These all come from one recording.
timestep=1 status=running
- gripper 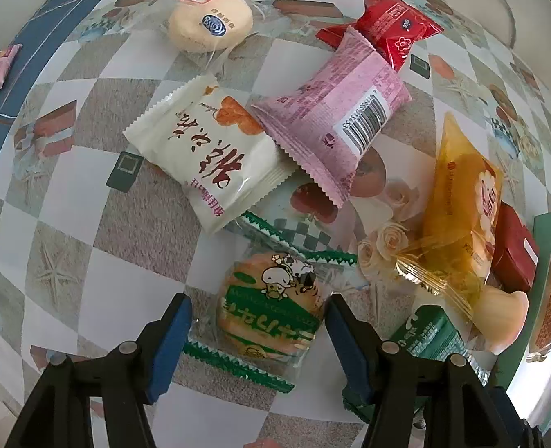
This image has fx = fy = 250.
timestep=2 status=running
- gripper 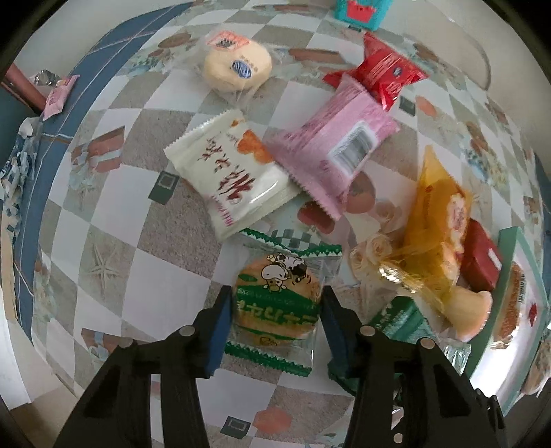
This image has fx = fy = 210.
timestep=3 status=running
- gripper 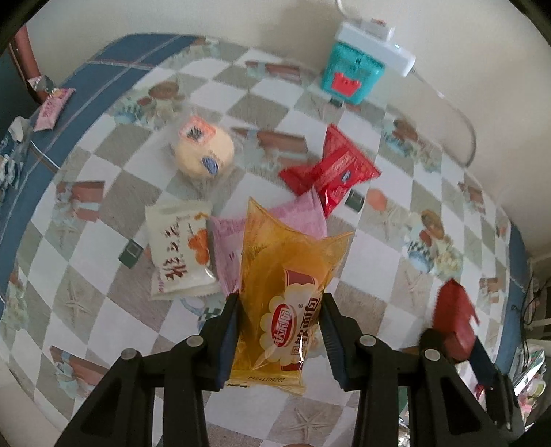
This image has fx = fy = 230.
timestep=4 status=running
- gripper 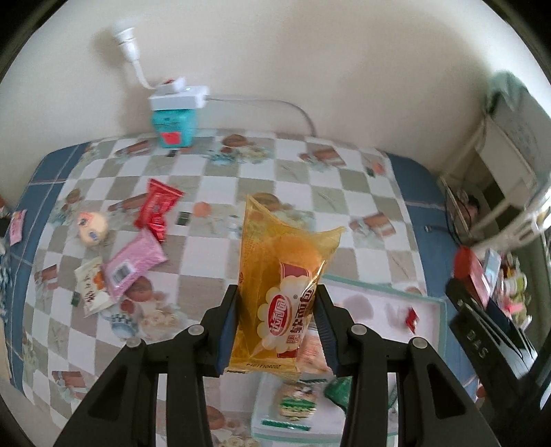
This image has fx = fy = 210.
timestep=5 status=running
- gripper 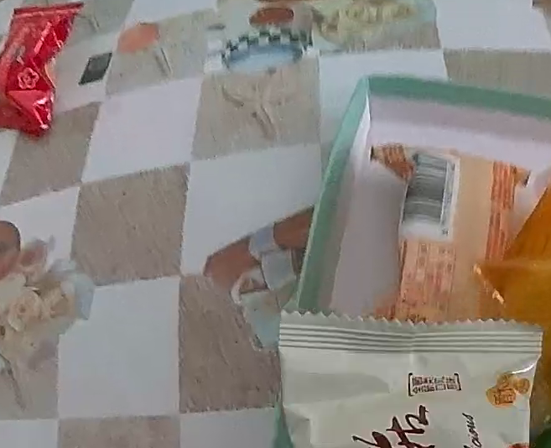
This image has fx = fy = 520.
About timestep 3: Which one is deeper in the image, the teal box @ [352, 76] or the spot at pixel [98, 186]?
the teal box @ [352, 76]
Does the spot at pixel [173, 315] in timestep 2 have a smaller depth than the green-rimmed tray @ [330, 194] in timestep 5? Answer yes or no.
yes
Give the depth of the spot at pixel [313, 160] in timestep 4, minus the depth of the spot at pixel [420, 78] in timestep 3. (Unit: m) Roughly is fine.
0.16 meters
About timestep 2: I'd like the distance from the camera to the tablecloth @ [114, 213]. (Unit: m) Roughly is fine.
about 0.14 meters
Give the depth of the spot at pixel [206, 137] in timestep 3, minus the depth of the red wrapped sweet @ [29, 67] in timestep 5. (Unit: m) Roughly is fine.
-0.09 meters
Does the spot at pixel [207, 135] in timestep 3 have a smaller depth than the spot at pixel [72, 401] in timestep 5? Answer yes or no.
yes
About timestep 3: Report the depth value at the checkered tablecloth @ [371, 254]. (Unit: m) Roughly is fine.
about 0.23 meters
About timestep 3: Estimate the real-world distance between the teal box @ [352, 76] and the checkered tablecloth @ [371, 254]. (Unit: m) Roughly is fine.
about 0.25 meters
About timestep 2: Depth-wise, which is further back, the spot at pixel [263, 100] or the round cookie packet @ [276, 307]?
the spot at pixel [263, 100]
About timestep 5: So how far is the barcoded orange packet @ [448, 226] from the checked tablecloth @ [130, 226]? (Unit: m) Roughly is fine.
about 0.15 meters
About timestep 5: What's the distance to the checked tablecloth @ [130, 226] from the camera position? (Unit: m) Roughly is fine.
about 0.25 meters
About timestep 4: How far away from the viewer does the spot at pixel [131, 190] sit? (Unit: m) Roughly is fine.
about 0.32 meters
